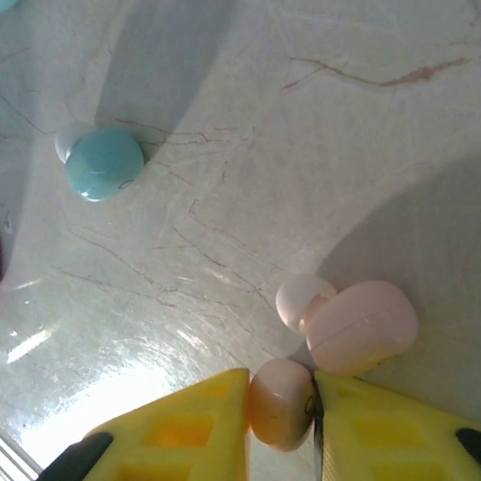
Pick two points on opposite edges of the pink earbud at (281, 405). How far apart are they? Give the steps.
Real size ~ 2.0 cm
Edges: (281, 359), (281, 450)
Apparent size = 450 - 359 = 91 px
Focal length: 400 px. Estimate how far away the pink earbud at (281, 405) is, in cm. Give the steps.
Depth = focal length * real size / apparent size = 400 * 2.0 / 91 = 8.8 cm
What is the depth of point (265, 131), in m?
0.079
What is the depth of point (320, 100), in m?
0.071
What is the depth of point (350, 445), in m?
0.060
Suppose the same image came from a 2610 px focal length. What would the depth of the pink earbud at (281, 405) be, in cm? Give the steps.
Depth = focal length * real size / apparent size = 2610 * 2.0 / 91 = 57.4 cm
